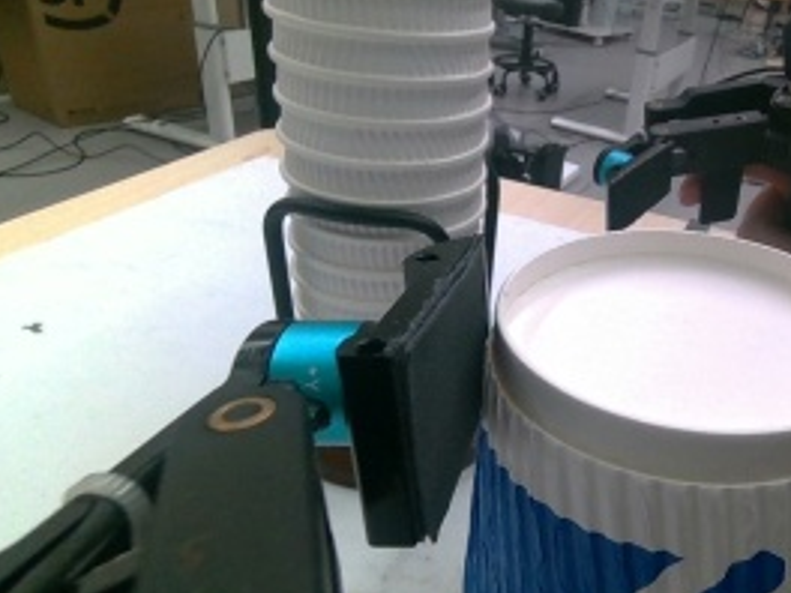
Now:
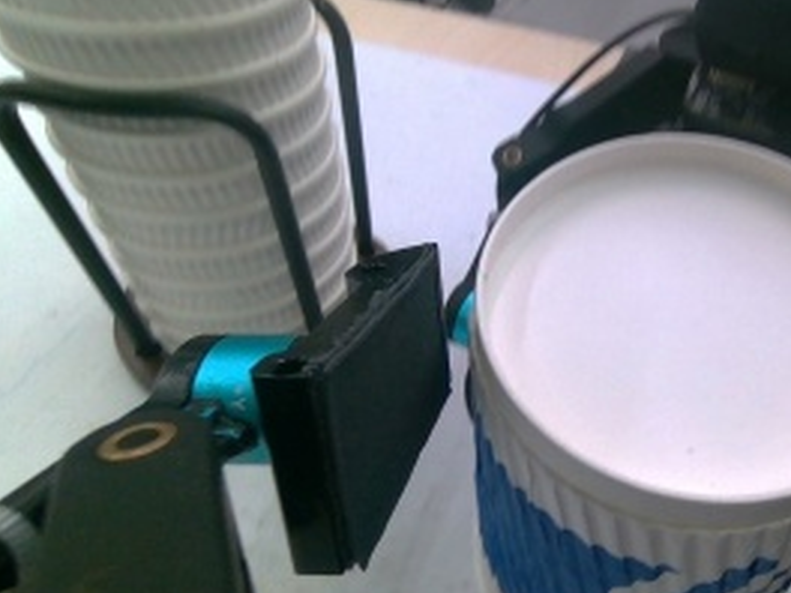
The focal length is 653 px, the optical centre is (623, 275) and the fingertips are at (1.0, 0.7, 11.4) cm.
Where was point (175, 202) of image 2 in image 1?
[370, 292]
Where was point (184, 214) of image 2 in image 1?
[373, 302]
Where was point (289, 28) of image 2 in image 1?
[472, 173]
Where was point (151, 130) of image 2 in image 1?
[371, 234]
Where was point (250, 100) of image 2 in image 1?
[439, 219]
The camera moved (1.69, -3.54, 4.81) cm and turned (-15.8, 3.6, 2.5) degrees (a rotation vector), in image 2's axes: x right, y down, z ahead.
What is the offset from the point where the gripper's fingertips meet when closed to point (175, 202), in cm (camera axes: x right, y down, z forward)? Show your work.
Same point in image 1: (370, 292)
Lens distortion: small
Corrected for the turn = (370, 292) rotated by (15.8, -3.6, -2.5) degrees = (310, 119)
Disparity in x = 310 - 175 = 135 px
Pixels from centre = 310 - 623 = -313 px
Depth = (focal length * move right - pixels from centre * move ahead) / disparity = (653 * 1.69 - (-313) * 4.81) / 135 = (1103.57 - (-1505.53)) / 135 = 2609.1 / 135 = 19.3 cm
Right of the camera: about -13.4 cm
Down from the camera: about -2.2 cm
Offset = (right, down, depth) - fingertips = (-13.4, -2.2, 19.3) - (1.0, 0.7, 11.4) = (-14.4, -2.9, 7.9) cm
Is that point where the fingertips would close? no
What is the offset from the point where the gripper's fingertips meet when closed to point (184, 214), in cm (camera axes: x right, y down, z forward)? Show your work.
Same point in image 1: (373, 302)
Lens distortion: small
Corrected for the turn = (373, 302) rotated by (15.8, -3.6, -2.5) degrees = (315, 130)
Disparity in x = 315 - 184 = 131 px
Pixels from centre = 315 - 623 = -308 px
Depth = (focal length * move right - pixels from centre * move ahead) / disparity = (653 * 1.69 - (-308) * 4.81) / 131 = (1103.57 - (-1481.48)) / 131 = 2585.05 / 131 = 19.7 cm
Right of the camera: about -13.4 cm
Down from the camera: about -1.9 cm
Offset = (right, down, depth) - fingertips = (-13.4, -1.9, 19.7) - (1.0, 0.7, 11.4) = (-14.4, -2.6, 8.3) cm
Is that point where the fingertips would close? no
